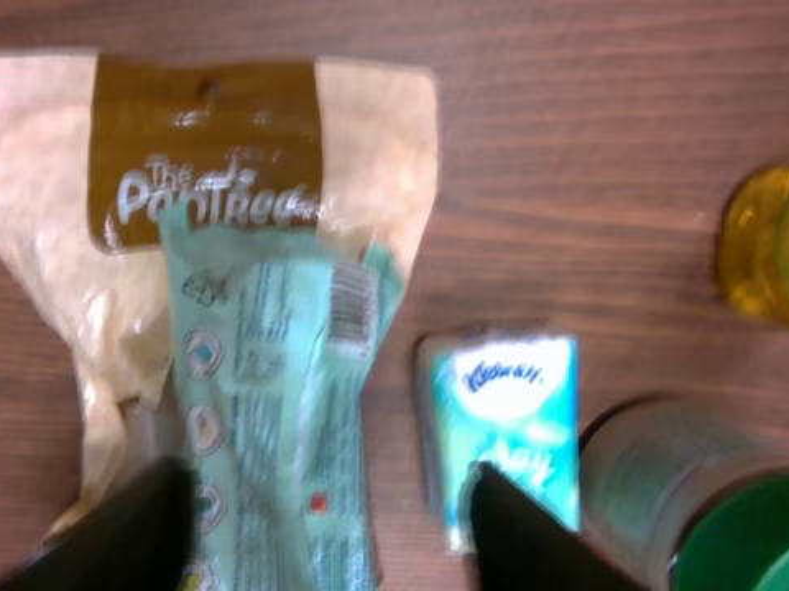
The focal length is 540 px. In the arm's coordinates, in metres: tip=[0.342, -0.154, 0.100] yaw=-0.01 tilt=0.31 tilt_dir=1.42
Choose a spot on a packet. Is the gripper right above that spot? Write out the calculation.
Packet: pixel (495, 375)
Spot straight below the gripper: (314, 385)
Gap right in the picture ~ 0.062 m
Gap up in the picture ~ -0.003 m
Picture right, in the arm's axes = (cos(yaw), sin(yaw)) = (cos(-0.01), sin(-0.01)) = (1.000, -0.010)
Picture up, in the arm's axes = (-sin(yaw), cos(yaw)) = (0.010, 1.000)
Move = gap right * picture right + gap up * picture up = 0.062 * (1.000, -0.010) + (-0.003) * (0.010, 1.000) = (0.062, -0.004) m
Target = tip + move = (0.342, -0.154) + (0.062, -0.004) = (0.404, -0.158) m
Distance to move = sqrt(0.062**2 + (-0.004)**2) = 0.062 m
Lined up (within 0.02 m)? 0.062 >= 0.02, so no
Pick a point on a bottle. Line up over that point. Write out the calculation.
Bottle: pixel (783, 251)
Spot straight below the gripper: (314, 385)
Gap right in the picture ~ 0.155 m
Gap up in the picture ~ 0.039 m
Picture right, in the arm's axes = (cos(yaw), sin(yaw)) = (cos(-0.01), sin(-0.01)) = (1.000, -0.010)
Picture up, in the arm's axes = (-sin(yaw), cos(yaw)) = (0.010, 1.000)
Move = gap right * picture right + gap up * picture up = 0.155 * (1.000, -0.010) + 0.039 * (0.010, 1.000) = (0.155, 0.037) m
Target = tip + move = (0.342, -0.154) + (0.155, 0.037) = (0.497, -0.117) m
Distance to move = sqrt(0.155**2 + 0.037**2) = 0.159 m
Lined up already (within 0.02 m)? 0.159 >= 0.02, so no
